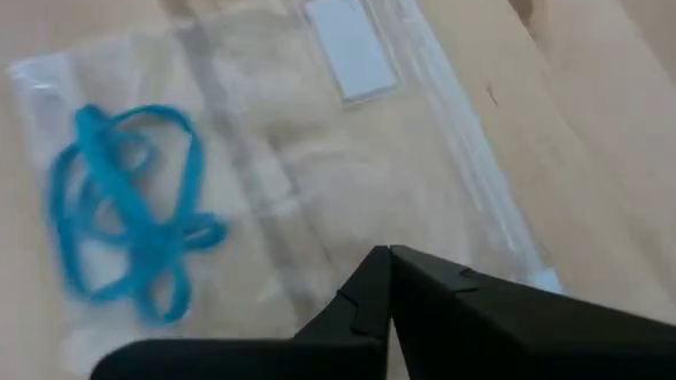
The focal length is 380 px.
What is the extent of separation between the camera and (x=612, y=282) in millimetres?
127

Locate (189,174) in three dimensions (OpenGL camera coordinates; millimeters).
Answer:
(-53, 5, -134)

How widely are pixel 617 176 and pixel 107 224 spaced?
0.607ft

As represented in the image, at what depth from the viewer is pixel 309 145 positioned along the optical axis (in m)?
0.138

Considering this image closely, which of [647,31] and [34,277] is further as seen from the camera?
[647,31]

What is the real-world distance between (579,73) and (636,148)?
0.120 ft

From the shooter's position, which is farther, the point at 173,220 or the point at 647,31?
the point at 647,31

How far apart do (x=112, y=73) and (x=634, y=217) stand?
0.201m

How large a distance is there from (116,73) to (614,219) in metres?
0.192

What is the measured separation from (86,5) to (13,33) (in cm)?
2.8

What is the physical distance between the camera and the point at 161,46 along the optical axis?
0.475 ft

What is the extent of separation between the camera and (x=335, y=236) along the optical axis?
0.428 feet

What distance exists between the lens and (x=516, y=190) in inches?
5.31

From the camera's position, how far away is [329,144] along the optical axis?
13.8 cm

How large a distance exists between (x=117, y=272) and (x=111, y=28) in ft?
0.303

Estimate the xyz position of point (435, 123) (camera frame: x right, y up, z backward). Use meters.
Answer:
(0.037, 0.025, -0.141)

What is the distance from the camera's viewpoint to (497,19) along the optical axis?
151 millimetres

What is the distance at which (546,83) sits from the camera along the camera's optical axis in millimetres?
145

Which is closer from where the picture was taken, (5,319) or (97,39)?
(5,319)

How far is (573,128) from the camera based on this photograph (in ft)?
0.462

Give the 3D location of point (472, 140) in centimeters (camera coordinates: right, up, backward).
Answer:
(5.1, 1.8, -13.9)
